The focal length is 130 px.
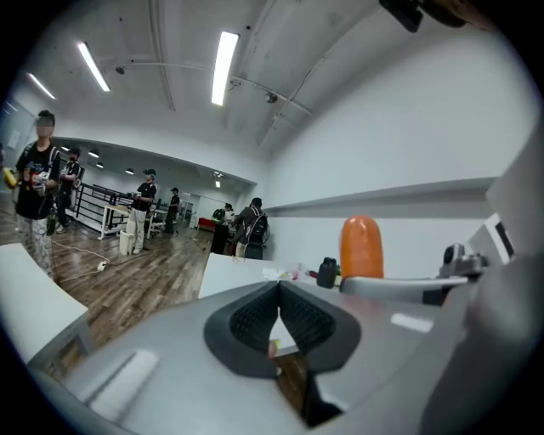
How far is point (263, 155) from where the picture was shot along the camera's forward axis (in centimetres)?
299.5

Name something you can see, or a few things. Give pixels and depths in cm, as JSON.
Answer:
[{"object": "sausage", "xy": [359, 247], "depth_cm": 10.9}, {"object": "table", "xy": [229, 276], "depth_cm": 71.0}]

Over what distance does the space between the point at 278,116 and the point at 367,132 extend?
1.56m

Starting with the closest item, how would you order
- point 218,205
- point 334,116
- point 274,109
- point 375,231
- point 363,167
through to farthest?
point 375,231 → point 363,167 → point 334,116 → point 274,109 → point 218,205

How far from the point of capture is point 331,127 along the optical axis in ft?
4.01

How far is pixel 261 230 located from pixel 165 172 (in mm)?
5268

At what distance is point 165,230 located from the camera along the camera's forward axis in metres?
3.56

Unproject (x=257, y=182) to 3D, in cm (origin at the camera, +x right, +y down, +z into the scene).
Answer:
(-39.3, -82.5, 293.4)

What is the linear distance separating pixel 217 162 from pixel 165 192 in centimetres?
366.6

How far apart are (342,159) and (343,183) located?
0.25 m

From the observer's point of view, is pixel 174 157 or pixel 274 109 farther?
pixel 174 157

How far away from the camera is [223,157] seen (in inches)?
101.58

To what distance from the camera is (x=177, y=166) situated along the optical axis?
434.0cm

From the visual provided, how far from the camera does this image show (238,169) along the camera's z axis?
2.74 meters

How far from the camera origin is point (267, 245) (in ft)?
7.75

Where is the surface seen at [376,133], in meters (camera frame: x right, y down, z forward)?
(0.797, -0.648, 0.727)

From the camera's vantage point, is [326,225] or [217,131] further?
[217,131]

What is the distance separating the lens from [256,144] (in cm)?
289.6
